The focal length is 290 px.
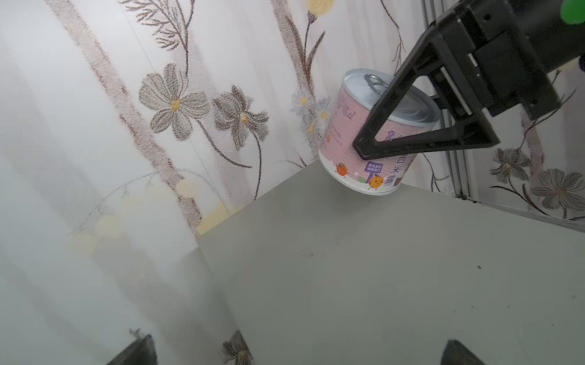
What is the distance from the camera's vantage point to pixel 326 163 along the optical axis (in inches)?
9.36

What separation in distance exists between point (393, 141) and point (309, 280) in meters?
0.127

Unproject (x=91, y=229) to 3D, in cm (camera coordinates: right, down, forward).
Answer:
(-28.0, 6.1, 41.0)

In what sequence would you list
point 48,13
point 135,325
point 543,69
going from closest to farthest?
point 543,69 < point 48,13 < point 135,325

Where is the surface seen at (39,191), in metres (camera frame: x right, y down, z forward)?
(-0.321, 0.010, 0.373)

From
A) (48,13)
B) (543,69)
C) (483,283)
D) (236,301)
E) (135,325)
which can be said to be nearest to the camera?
(543,69)

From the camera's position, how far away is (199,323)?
1.683ft

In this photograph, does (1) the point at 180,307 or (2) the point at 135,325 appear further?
(1) the point at 180,307

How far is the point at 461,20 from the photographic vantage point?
0.146 meters

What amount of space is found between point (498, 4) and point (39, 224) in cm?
50.3

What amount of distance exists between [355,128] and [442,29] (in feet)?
0.255

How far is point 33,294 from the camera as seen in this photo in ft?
1.264

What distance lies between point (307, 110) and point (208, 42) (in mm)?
209

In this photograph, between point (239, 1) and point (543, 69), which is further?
point (239, 1)

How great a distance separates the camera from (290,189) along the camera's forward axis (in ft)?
1.333

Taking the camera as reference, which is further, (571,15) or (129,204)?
(129,204)

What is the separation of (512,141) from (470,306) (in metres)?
0.671

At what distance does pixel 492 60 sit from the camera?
0.481ft

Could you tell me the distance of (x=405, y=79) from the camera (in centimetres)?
16.6

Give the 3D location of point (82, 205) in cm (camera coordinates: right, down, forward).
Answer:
(-28.6, 2.9, 40.0)

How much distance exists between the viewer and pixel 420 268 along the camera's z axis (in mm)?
215

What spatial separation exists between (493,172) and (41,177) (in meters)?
0.925

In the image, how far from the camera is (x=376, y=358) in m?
0.173
